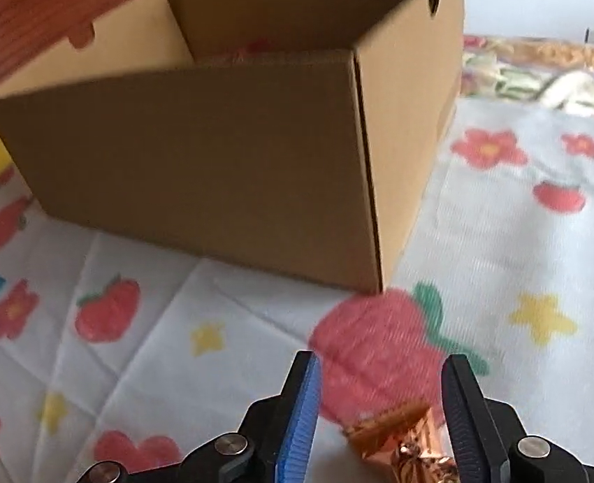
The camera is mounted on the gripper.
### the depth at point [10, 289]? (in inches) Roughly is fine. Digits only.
11

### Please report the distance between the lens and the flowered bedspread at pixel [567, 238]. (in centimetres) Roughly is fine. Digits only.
21

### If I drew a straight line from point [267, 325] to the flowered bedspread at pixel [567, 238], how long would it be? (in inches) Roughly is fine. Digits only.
7

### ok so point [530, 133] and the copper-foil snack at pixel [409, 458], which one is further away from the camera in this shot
point [530, 133]

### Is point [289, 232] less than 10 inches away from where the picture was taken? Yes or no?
Yes

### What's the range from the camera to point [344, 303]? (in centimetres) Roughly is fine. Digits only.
21

